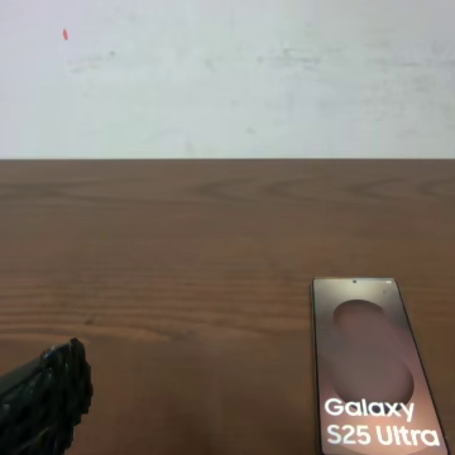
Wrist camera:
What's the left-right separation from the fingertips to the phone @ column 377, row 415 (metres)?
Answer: 0.060 metres to the right to line up with the phone @ column 377, row 415.
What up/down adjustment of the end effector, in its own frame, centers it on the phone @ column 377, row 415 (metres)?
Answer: The up/down move of the end effector in its own frame that lines it up with the phone @ column 377, row 415 is 0.146 metres down.
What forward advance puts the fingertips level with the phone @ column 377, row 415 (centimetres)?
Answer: Approx. 10.8 centimetres.
